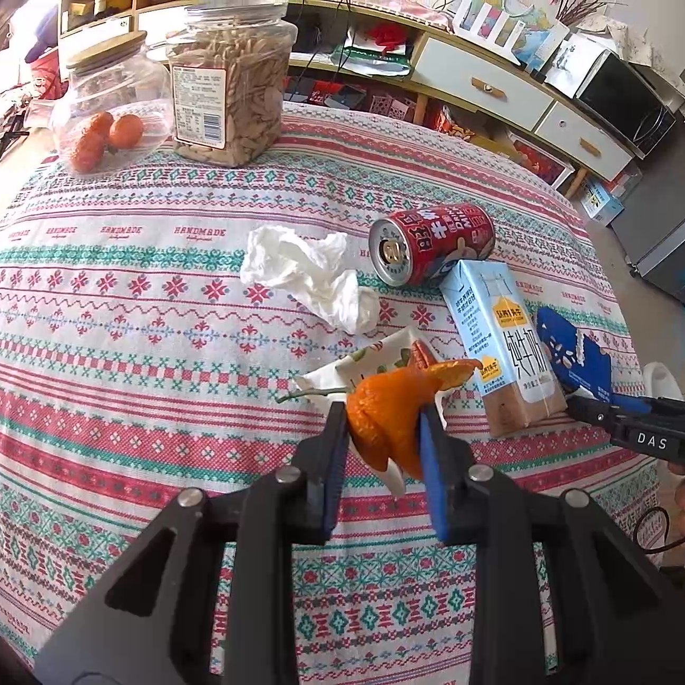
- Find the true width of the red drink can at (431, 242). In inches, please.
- 1.9 inches
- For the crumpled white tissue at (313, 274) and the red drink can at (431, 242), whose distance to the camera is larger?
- the red drink can
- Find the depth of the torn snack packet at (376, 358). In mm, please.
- 184 millimetres
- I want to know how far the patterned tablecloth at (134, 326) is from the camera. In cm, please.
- 15.4 centimetres
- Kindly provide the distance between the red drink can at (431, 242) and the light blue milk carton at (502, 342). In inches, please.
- 3.0 inches
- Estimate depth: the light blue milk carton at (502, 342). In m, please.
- 0.190 metres
